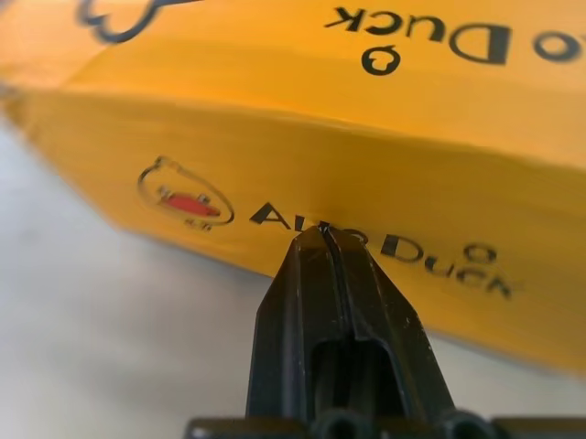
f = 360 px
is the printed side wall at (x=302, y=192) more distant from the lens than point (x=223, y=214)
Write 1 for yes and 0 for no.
0
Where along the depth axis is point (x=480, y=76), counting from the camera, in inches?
2.7 in
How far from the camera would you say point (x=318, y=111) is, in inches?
2.7 in
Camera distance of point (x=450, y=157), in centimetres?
6.5 cm
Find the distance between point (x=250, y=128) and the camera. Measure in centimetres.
7.4 cm
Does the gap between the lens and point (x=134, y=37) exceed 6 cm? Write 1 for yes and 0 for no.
1
